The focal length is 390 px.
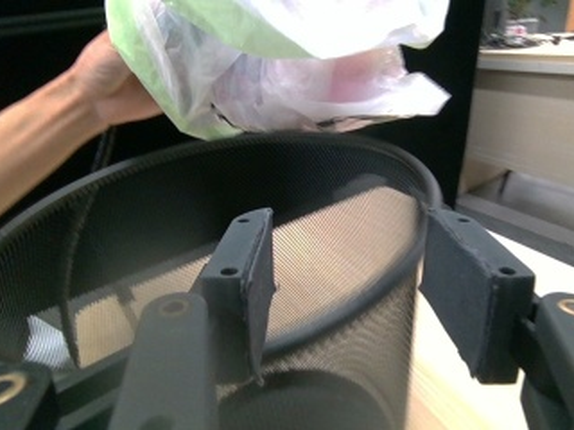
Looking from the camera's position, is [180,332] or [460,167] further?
[460,167]

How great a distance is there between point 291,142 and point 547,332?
9.04 inches

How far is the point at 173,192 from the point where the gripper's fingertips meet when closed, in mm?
204

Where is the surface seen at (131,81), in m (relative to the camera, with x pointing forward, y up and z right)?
(0.340, 0.114, -0.131)

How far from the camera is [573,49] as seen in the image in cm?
140.0

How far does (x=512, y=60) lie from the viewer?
58.17 inches

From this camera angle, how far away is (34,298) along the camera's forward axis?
234 mm

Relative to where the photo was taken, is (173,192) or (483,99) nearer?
(173,192)

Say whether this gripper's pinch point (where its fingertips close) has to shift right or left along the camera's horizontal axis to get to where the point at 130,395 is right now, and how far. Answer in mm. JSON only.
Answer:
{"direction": "left", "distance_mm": 36}

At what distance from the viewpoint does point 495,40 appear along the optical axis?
1691mm

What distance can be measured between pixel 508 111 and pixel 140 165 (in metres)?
1.711

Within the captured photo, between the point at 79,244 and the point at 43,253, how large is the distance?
0.025 m

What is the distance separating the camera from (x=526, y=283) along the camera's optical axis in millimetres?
67

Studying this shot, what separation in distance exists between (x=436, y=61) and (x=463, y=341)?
147.5 cm

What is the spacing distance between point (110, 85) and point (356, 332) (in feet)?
1.004

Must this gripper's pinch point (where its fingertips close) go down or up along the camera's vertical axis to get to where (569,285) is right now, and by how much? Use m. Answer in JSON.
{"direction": "down", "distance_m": 0.085}

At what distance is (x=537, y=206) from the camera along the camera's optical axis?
5.894ft

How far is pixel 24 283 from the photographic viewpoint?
0.748ft

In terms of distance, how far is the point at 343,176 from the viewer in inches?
10.52

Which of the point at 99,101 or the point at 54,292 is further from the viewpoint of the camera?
the point at 99,101

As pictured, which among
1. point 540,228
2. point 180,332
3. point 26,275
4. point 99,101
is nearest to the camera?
point 180,332

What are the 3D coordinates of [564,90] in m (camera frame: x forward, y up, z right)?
(1.367, 0.464, 1.031)

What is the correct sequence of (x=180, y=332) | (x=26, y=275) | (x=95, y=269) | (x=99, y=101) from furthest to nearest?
(x=99, y=101) > (x=95, y=269) > (x=26, y=275) > (x=180, y=332)

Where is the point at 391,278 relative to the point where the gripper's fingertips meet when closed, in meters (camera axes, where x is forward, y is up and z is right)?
(0.026, -0.016, 0.021)

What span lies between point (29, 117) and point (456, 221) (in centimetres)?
37.1

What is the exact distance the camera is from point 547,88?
1.411 m

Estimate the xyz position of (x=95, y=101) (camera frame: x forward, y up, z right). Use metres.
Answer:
(0.345, 0.098, -0.163)
